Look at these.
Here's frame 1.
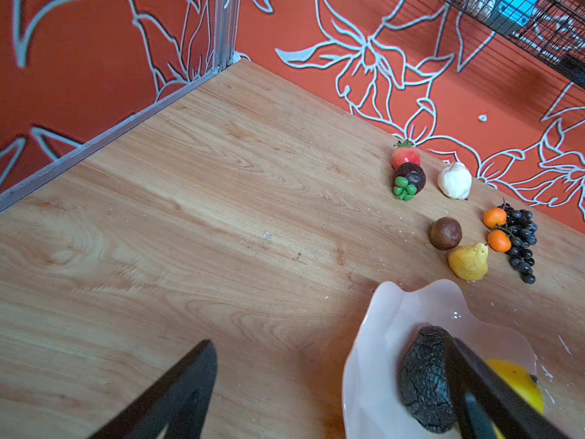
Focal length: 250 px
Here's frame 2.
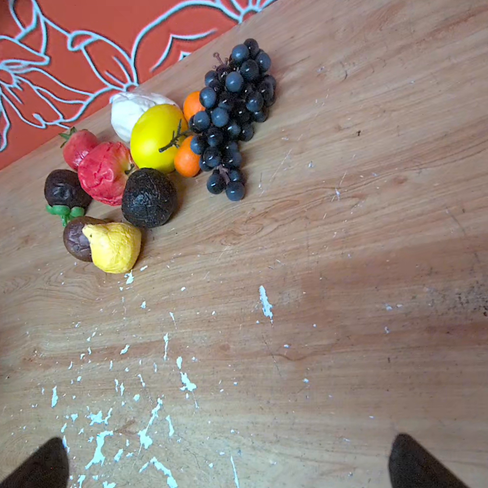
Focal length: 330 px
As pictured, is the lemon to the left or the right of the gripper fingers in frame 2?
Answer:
left
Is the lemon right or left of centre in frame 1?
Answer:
right
